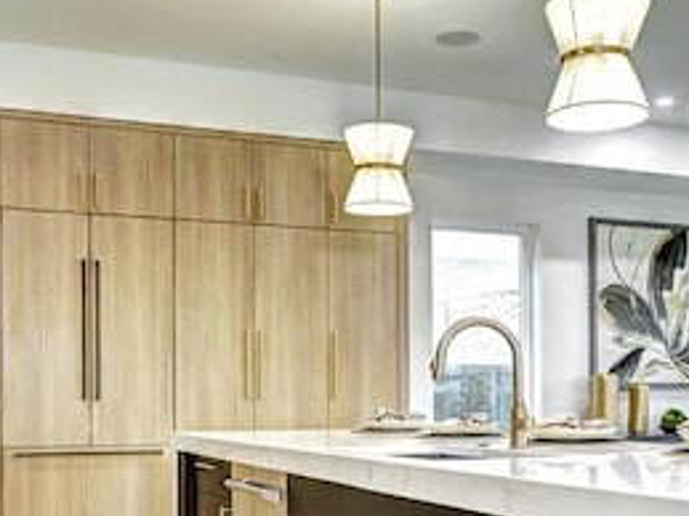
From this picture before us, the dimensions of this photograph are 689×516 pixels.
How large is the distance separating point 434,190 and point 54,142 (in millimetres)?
2699

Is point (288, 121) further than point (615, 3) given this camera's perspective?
Yes

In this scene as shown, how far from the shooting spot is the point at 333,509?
255 centimetres

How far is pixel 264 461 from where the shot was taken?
302cm

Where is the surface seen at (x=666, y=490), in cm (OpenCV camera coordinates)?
(47, 34, 146)

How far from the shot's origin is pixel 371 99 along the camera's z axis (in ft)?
20.2

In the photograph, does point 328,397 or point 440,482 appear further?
point 328,397

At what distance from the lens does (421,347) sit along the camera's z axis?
671 cm

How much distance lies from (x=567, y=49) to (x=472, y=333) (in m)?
4.01

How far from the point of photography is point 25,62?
534 cm

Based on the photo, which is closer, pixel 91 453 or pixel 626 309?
pixel 91 453

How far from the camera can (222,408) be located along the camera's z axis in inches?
215

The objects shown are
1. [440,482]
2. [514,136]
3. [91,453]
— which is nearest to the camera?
[440,482]

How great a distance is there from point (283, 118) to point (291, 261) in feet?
2.66

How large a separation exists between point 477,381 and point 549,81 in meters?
2.10

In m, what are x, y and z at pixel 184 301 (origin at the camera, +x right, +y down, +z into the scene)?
(-0.84, 0.24, 5.45)

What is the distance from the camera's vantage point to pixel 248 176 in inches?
224

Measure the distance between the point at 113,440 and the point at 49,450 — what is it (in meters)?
0.32

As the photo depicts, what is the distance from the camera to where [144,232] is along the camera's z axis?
5.40 meters

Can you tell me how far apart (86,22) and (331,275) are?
6.03ft

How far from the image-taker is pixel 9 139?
5209 mm

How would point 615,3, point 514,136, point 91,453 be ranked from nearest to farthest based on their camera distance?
1. point 615,3
2. point 91,453
3. point 514,136

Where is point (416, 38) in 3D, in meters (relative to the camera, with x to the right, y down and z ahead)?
(0.36, -1.09, 5.31)
